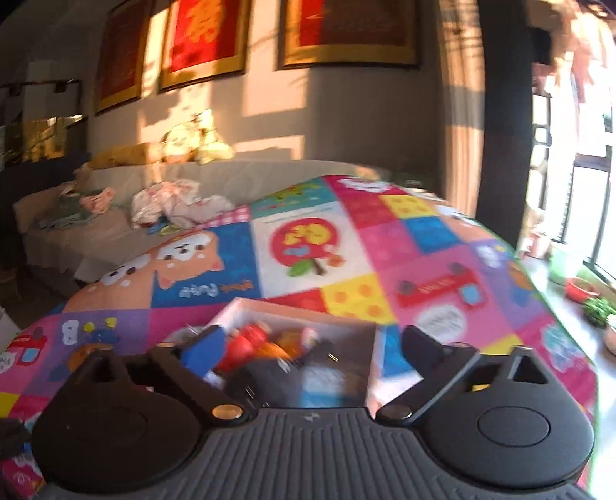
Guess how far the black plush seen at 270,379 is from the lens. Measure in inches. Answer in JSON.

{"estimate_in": 8.4}

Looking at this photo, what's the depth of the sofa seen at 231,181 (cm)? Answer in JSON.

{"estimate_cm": 128.4}

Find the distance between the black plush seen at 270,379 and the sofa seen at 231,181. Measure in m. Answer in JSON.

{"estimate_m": 1.215}

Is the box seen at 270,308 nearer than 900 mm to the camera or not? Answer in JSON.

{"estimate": true}

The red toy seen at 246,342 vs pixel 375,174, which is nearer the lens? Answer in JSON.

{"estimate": "red toy seen at 246,342"}

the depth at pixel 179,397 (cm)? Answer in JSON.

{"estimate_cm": 6.3}

